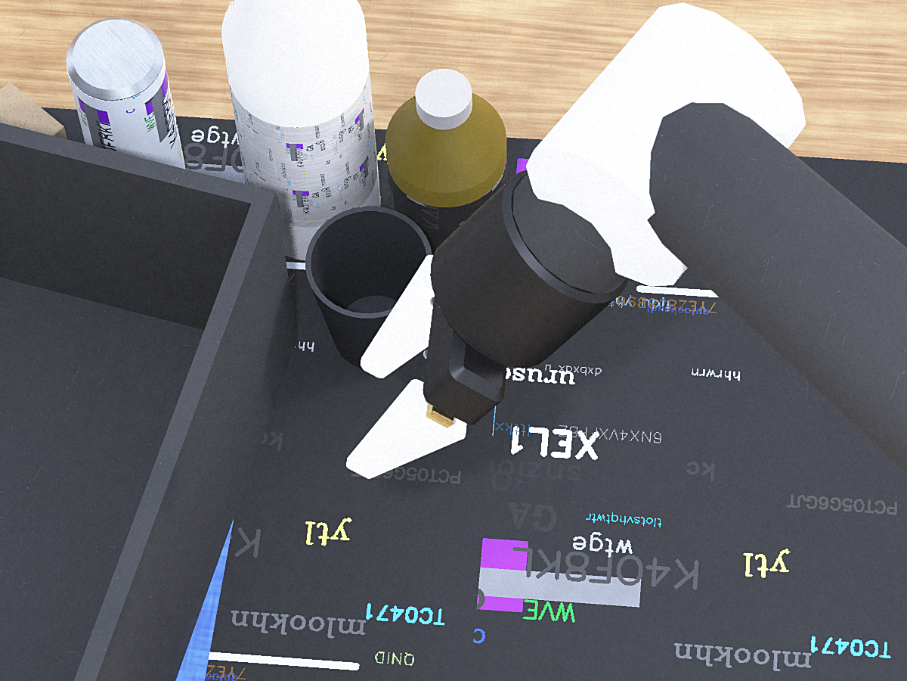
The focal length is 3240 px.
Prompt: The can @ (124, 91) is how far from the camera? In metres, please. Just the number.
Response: 1.76

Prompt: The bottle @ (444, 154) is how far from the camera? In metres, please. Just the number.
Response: 1.73

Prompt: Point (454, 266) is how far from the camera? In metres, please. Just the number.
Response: 1.47

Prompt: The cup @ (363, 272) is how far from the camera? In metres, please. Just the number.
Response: 1.82

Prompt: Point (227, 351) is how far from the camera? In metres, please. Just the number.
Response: 1.67

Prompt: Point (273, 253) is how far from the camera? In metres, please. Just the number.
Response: 1.72

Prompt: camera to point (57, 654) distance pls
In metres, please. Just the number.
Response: 1.75

